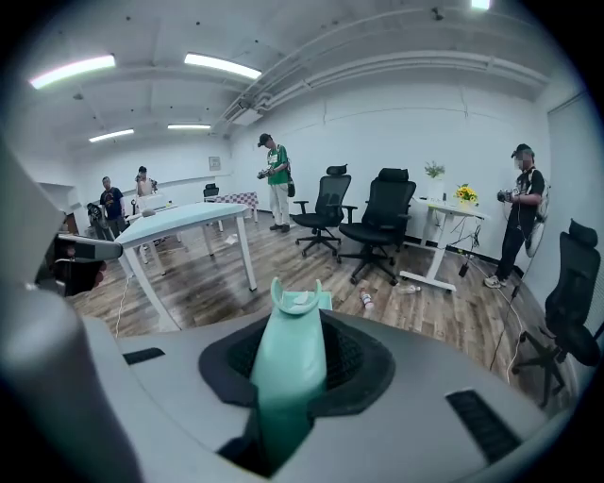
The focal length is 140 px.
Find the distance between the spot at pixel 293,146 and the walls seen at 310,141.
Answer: 48 cm.
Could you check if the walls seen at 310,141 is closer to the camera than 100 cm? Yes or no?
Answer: No.
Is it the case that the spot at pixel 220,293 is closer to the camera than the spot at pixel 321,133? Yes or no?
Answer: Yes.
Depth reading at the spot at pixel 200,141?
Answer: 372 cm.
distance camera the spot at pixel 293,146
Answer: 293 cm.
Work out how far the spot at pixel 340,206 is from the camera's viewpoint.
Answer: 141 cm.
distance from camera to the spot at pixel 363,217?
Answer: 157 cm.
